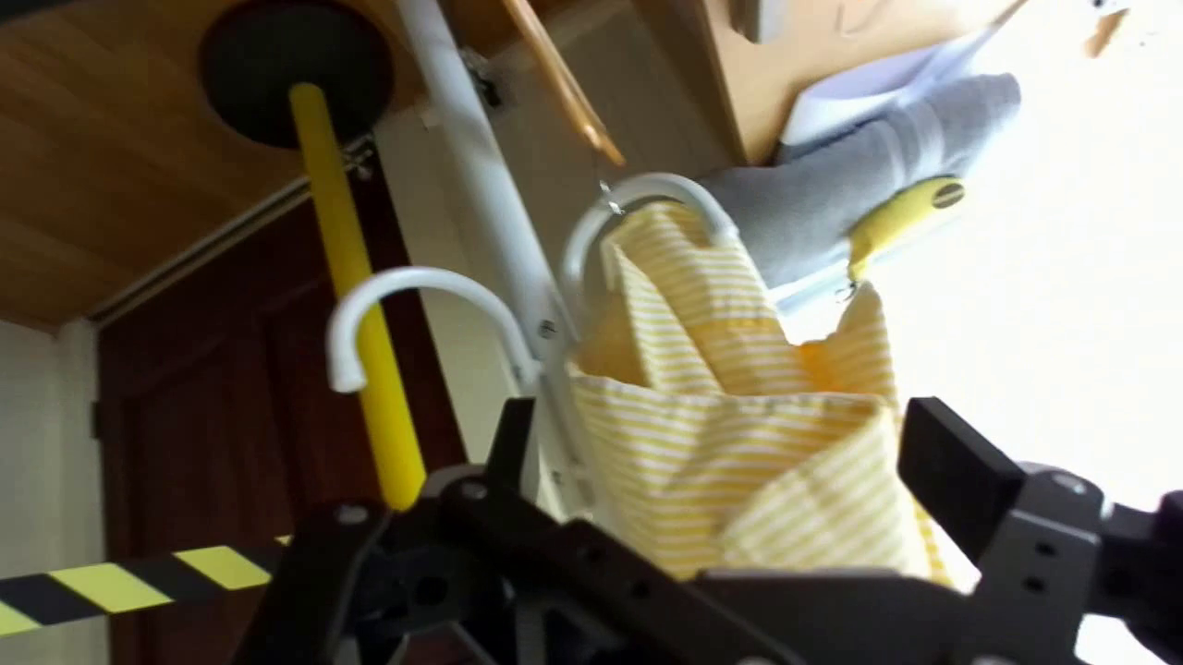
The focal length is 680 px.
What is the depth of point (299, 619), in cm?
8.5
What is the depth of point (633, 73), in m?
1.344
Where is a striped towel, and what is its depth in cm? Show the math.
Pixel: (741, 421)
Edge pixels: (591, 438), (891, 369)
Span in the image = sqrt((891 - 591)^2 + (438 - 369)^2) = 308 px
Real span: about 16.2 cm
Distance = focal length * real span / span in the image = 680 * 16.2 / 308 = 35.8 cm
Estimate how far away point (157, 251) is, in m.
1.618
